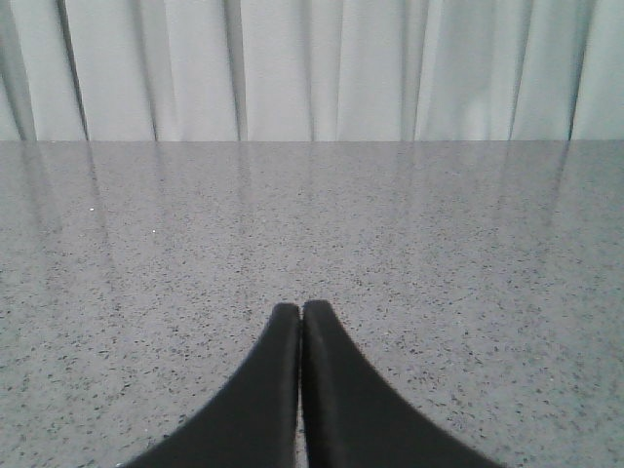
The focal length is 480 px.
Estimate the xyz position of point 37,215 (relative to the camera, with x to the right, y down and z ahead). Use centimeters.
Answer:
(-26.3, 0.4, 49.1)

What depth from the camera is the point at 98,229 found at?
1.480 feet

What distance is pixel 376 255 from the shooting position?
0.391 metres

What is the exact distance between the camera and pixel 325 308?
0.113 meters

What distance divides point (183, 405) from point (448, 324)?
166 mm

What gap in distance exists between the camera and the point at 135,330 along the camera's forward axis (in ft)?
1.004

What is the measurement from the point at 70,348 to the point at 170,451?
27.1 centimetres

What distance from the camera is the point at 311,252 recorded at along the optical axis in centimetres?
39.8

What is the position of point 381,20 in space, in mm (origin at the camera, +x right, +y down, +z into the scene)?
(115, -263, 667)

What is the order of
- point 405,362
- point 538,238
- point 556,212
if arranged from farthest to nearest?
point 556,212, point 538,238, point 405,362

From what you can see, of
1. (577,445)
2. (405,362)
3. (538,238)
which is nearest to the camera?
(577,445)

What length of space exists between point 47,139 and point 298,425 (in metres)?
0.694

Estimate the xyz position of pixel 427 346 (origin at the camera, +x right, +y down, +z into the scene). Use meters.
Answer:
(0.076, 0.080, 0.286)

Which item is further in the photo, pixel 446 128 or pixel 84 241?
pixel 446 128

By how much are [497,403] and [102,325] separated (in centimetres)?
23.9

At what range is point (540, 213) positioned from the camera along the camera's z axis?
46.6 cm

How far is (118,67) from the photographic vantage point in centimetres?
70.8

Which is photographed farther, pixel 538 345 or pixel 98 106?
pixel 98 106

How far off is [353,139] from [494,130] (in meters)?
0.213

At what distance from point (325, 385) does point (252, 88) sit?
0.665 meters

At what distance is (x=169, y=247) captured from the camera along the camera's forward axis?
41.3cm

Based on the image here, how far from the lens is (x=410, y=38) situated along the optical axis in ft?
2.257

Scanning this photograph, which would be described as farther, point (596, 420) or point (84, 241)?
point (84, 241)
